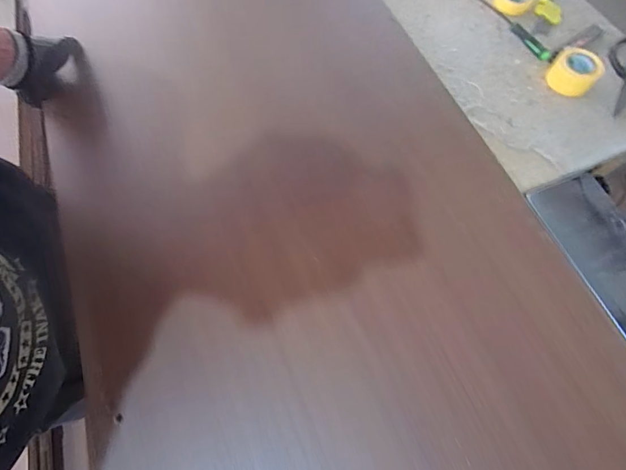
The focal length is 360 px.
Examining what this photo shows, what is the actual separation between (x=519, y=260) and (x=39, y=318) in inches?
20.78

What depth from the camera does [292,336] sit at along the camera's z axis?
0.418 meters

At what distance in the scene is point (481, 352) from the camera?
39.4 centimetres

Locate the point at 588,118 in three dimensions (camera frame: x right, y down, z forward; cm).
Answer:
(41.8, -17.7, 53.9)

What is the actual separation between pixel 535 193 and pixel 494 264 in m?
0.132

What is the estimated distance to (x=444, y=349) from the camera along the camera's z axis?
1.315 feet

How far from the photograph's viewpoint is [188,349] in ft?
1.339

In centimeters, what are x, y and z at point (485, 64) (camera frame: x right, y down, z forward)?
(28.1, -27.8, 58.0)

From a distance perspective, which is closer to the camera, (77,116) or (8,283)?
(8,283)

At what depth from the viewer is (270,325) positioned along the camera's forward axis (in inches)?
16.40

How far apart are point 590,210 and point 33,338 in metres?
0.649

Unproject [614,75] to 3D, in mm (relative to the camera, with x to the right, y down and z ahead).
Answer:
(476, -252, 561)

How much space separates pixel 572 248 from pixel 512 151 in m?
0.161

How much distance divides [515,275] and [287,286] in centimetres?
26.9

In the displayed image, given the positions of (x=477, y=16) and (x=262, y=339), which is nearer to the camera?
(x=262, y=339)

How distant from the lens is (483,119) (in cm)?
53.6

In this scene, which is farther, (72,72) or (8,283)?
(72,72)

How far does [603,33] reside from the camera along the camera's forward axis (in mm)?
611

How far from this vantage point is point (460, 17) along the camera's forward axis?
2.064 feet

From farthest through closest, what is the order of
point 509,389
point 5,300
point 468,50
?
point 468,50 > point 509,389 > point 5,300

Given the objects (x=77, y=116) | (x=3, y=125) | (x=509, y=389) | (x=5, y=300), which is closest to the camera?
(x=5, y=300)

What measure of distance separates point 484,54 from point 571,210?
0.990 ft

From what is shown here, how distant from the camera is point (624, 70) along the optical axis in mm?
578
